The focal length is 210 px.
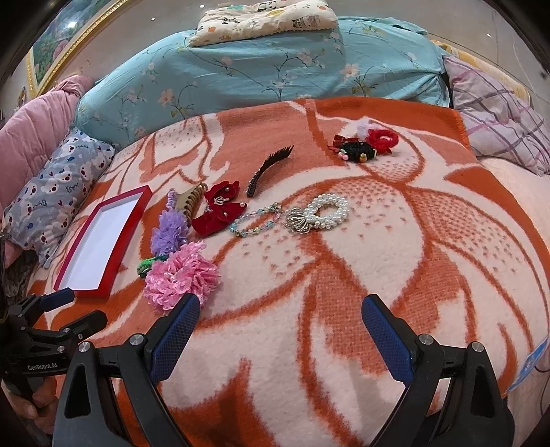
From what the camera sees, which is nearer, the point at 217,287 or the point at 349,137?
the point at 217,287

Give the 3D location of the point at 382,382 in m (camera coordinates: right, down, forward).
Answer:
(0.082, 0.117, 0.124)

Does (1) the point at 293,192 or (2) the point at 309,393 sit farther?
(1) the point at 293,192

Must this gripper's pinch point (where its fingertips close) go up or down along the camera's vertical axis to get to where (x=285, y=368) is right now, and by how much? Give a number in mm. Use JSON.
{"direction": "down", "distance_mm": 75}

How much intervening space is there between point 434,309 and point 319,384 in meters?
0.124

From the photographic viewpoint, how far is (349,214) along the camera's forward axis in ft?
0.894

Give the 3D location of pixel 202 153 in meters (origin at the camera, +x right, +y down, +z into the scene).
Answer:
(-0.208, -0.223, 0.519)

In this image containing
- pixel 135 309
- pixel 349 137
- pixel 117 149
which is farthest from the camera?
pixel 117 149

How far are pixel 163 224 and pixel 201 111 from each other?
18.19 inches

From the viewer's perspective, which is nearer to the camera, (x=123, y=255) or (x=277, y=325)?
(x=277, y=325)

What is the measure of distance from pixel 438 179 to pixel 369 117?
281 mm

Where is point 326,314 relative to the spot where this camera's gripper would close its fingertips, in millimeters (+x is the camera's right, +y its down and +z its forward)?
(41, 34, 50)

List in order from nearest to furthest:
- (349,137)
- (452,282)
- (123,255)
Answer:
(452,282), (123,255), (349,137)

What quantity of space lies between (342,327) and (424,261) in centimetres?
11.6

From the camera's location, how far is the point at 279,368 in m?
0.154

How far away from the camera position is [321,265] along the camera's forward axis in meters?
0.213

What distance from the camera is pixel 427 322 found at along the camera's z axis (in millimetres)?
146

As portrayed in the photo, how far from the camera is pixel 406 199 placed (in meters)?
0.261

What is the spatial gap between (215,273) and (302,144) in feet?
1.075

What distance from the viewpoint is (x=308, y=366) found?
0.151 metres

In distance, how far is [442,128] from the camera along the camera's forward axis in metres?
0.397

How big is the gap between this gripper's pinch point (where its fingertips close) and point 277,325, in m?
0.068

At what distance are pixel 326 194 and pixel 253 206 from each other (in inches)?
4.44

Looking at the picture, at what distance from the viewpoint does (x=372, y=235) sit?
0.230 meters

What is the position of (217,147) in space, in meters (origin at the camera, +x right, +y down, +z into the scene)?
(-0.167, -0.237, 0.519)

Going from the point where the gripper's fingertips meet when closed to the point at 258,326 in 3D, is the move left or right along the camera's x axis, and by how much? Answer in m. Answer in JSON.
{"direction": "left", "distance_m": 0.020}

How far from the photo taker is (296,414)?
123 millimetres
